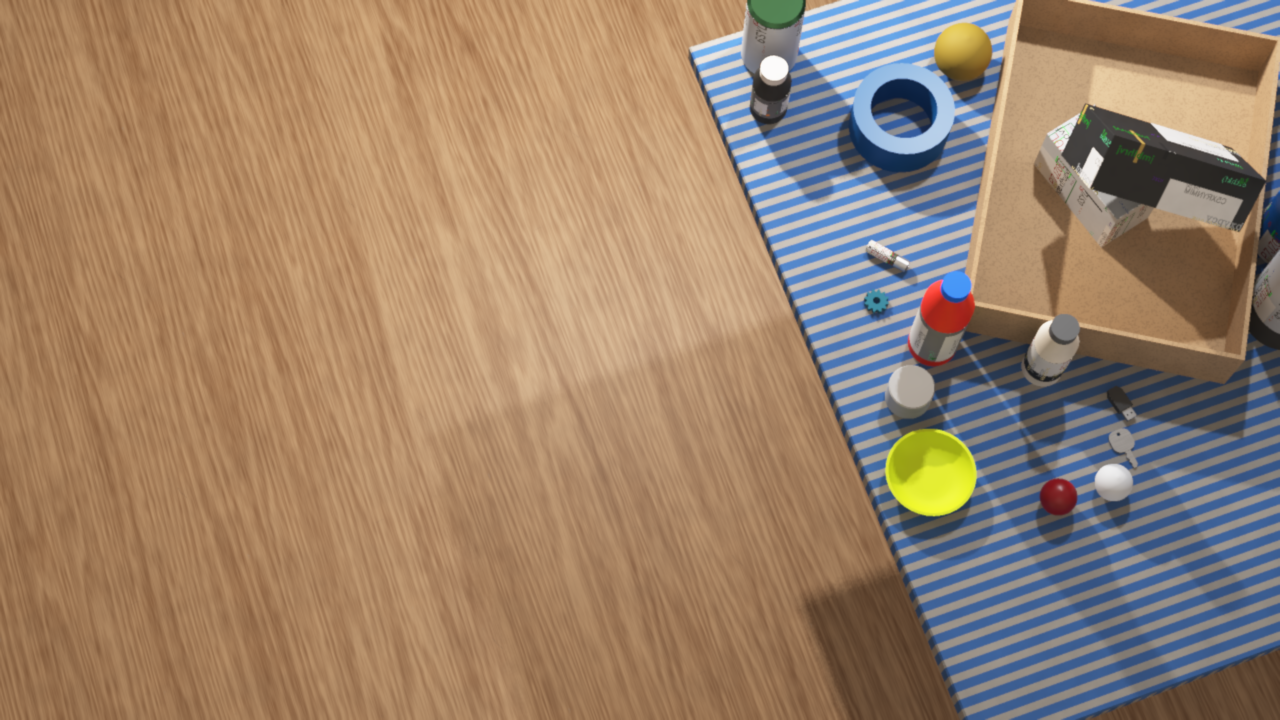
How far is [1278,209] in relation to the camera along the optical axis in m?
2.122

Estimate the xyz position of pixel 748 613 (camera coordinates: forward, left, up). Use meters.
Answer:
(2.833, -0.157, -0.367)

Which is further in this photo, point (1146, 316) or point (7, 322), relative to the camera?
point (7, 322)

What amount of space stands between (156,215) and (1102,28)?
151.0cm

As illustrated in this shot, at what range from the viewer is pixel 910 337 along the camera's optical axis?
2148 mm

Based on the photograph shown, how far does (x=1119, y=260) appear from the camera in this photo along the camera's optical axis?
2.202 metres

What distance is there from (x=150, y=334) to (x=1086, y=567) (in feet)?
5.030

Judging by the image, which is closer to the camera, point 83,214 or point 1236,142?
point 1236,142

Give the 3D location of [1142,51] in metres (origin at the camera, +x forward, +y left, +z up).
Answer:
(2.296, -0.589, 0.362)

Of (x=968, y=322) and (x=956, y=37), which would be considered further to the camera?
(x=956, y=37)

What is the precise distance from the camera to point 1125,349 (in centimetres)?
212.6

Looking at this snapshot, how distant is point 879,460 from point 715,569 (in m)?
0.775

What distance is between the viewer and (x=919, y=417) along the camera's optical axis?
2.138 metres

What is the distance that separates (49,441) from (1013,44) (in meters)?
1.553

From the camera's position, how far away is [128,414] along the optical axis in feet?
9.612

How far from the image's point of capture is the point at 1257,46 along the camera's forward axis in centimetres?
224.0

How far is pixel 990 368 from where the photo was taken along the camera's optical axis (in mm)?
2159

